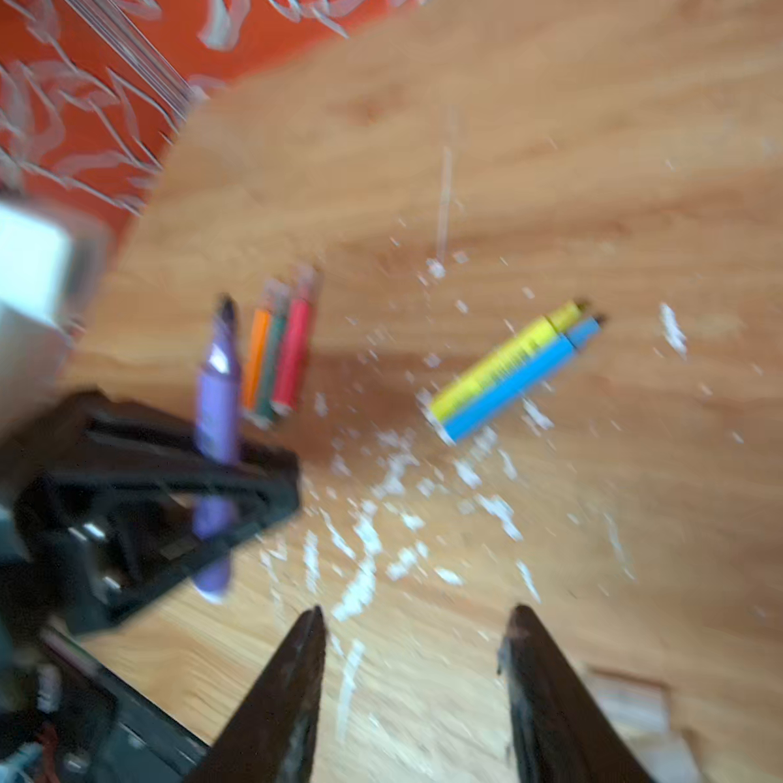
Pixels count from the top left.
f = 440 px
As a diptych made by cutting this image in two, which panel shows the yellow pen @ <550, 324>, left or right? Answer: right
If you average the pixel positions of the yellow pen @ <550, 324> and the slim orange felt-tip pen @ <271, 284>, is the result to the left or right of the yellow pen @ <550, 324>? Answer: left
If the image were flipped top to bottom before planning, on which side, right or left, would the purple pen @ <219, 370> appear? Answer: left
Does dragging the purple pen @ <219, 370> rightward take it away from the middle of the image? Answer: no
